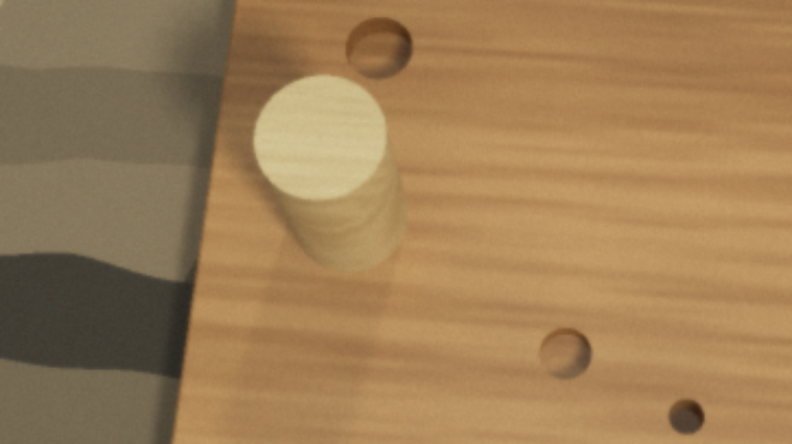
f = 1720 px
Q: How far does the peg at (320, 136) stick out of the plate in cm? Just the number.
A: 4
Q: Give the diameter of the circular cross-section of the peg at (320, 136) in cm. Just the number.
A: 2
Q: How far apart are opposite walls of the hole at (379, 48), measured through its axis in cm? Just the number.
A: 1
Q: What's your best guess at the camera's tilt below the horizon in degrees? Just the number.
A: 72
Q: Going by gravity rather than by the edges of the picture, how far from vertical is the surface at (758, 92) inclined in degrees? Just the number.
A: 90
